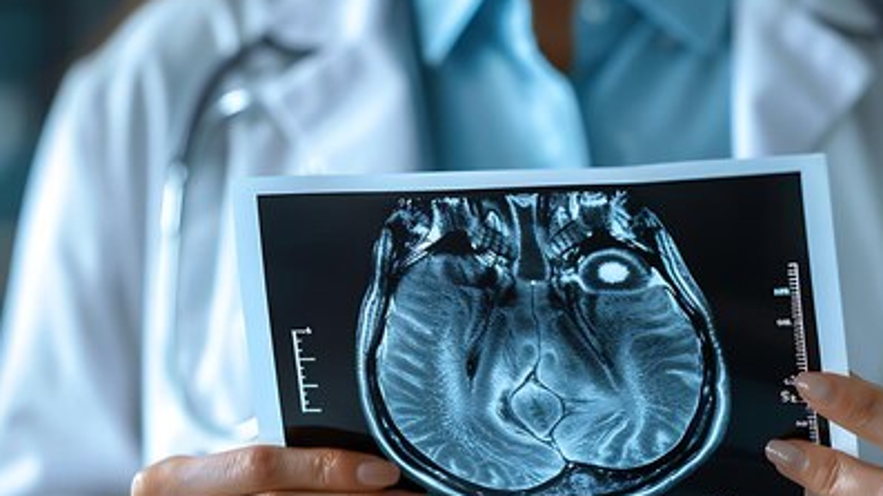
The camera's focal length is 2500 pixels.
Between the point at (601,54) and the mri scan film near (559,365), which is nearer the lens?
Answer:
I'd say the mri scan film near (559,365).
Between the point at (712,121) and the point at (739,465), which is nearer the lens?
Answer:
I'd say the point at (739,465).
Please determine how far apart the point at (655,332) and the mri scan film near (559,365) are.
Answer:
Approximately 34 millimeters.
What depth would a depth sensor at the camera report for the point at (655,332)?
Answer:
846 millimeters, roughly.
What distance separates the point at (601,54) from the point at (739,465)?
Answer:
Close to 219 millimeters.
